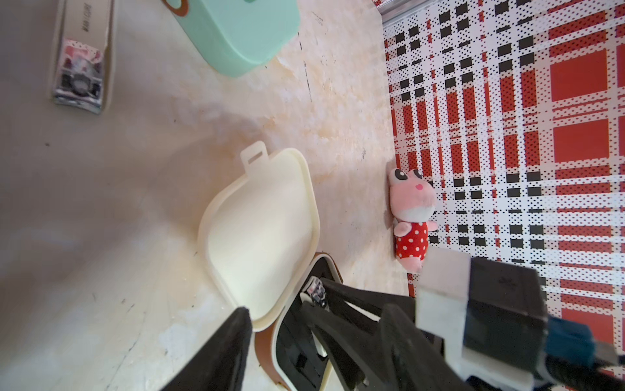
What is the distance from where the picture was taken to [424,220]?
0.45 meters

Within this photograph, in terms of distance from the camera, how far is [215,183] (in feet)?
0.51

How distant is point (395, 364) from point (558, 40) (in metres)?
0.65

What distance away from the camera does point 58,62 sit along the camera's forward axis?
9.1cm

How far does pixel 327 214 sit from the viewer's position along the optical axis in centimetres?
27.2

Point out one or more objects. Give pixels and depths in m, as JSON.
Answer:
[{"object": "pink frog toy", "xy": [410, 217], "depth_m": 0.445}]

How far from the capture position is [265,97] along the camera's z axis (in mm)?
197

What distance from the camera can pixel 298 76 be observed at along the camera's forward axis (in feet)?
0.79

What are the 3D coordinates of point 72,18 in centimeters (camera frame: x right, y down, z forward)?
(-10.7, -7.2, 9.6)

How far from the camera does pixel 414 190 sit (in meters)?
0.44

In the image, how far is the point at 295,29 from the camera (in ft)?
0.64

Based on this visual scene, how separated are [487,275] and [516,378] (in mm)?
40

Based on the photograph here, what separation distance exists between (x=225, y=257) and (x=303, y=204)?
0.296ft

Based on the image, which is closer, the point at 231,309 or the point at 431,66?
the point at 231,309

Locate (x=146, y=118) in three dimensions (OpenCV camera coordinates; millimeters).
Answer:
(-94, -39, 122)

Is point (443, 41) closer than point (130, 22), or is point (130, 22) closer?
point (130, 22)

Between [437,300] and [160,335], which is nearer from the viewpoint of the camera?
[437,300]

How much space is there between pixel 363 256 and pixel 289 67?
0.890 ft
